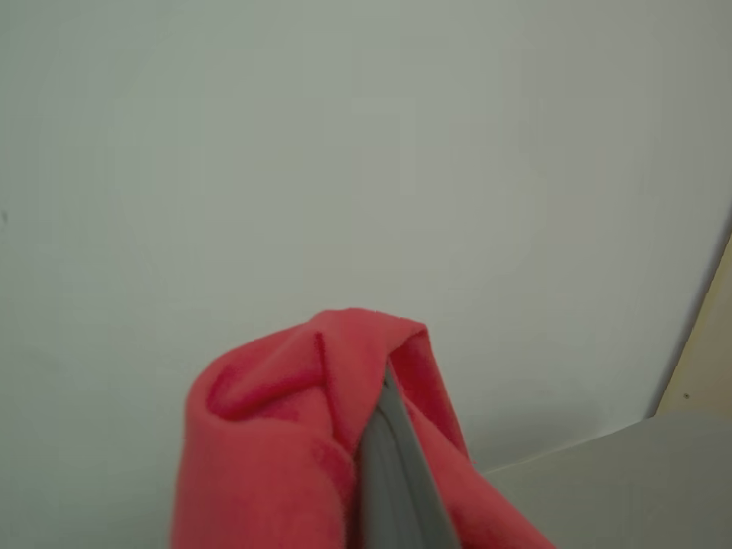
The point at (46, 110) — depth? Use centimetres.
About 31.9 centimeters.
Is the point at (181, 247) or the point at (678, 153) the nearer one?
The point at (181, 247).
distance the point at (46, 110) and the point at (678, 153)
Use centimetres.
About 82.8 centimeters.
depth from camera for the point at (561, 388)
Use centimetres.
About 67.2 centimeters.
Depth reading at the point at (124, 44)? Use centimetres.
About 33.0 centimeters.
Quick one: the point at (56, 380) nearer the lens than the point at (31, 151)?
No.
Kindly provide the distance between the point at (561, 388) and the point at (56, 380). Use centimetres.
About 75.3 centimeters.
